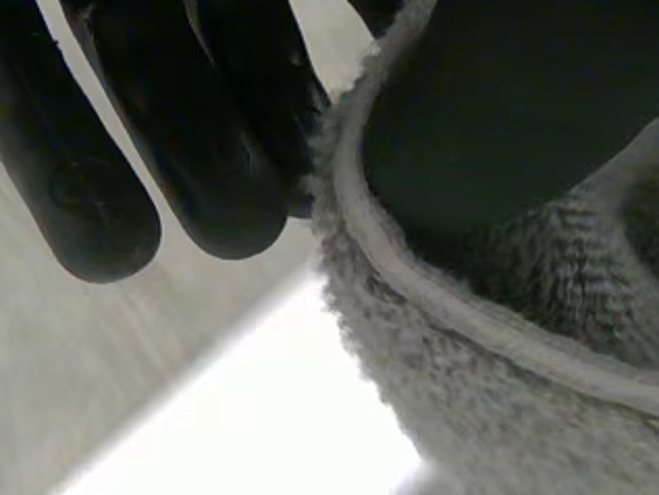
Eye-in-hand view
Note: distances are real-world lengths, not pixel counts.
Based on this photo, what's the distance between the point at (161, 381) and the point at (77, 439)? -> around 8.5 cm
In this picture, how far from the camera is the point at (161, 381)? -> around 71.6 cm
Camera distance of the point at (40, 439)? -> around 66.1 cm
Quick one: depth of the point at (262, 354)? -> around 68.9 cm
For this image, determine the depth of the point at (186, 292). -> around 72.3 cm
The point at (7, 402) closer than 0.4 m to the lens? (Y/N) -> N
